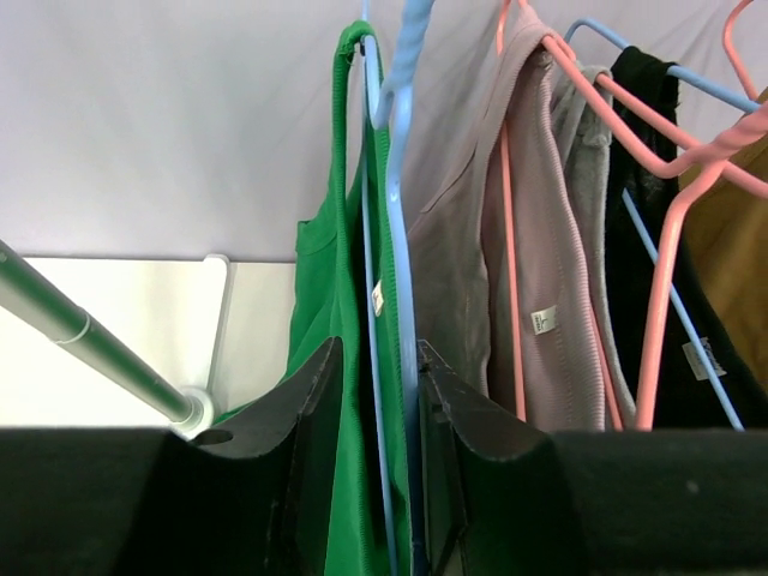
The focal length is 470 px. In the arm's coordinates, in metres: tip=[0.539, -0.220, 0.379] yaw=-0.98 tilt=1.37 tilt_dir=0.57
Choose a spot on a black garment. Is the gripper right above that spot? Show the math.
Black garment: at (687, 401)
Spot straight below the gripper: (379, 353)
Offset right in the picture: about 0.172 m
Offset up in the picture: about 0.014 m, ignoring height (the point only appears below the landing spot because of the viewpoint)
Picture right, in the arm's axes = (cos(yaw), sin(yaw)) = (cos(-0.98), sin(-0.98)) = (0.557, -0.830)
Picture up, in the arm's axes = (-sin(yaw), cos(yaw)) = (0.830, 0.557)
Move = offset right * picture right + offset up * picture up = 0.172 * (0.557, -0.830) + 0.014 * (0.830, 0.557) = (0.107, -0.135) m
Target = tip + move = (0.539, -0.220) + (0.107, -0.135) = (0.646, -0.355) m
Length of the move = sqrt(0.107^2 + (-0.135)^2) = 0.172 m
Lined up (within 0.02 m)? 0.172 >= 0.02, so no
